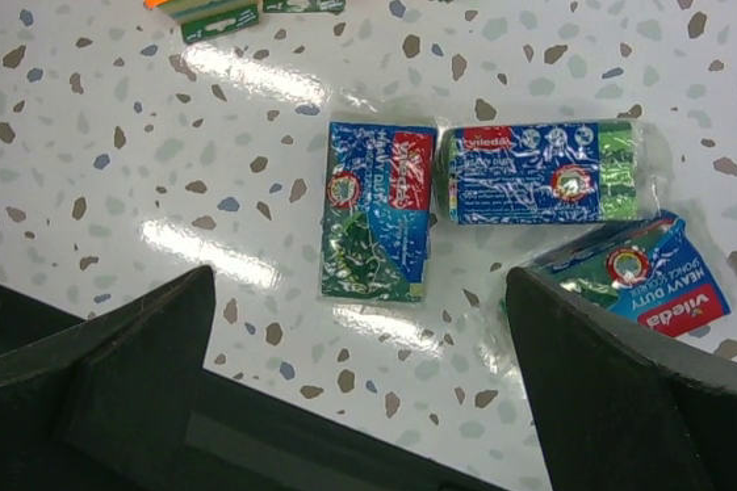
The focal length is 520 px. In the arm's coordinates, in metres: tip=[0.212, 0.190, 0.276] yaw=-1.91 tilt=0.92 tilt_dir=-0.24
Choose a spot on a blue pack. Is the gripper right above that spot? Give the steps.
Blue pack: at (375, 223)
Where the gripper would land: (399, 257)
Offset right in the picture ~ -0.016 m
Offset up in the picture ~ 0.022 m
Picture right, in the arm's axes = (cos(yaw), sin(yaw)) = (cos(-1.91), sin(-1.91)) = (-0.333, -0.943)
Picture up, in the arm's axes = (-sin(yaw), cos(yaw)) = (0.943, -0.333)
Move = offset right * picture right + offset up * picture up = -0.016 * (-0.333, -0.943) + 0.022 * (0.943, -0.333) = (0.026, 0.008) m
Target = tip + move = (0.212, 0.190) + (0.026, 0.008) = (0.238, 0.198) m
Length of the move = sqrt(0.026**2 + 0.008**2) = 0.027 m
Lined up (within 0.02 m)? 0.027 >= 0.02, so no
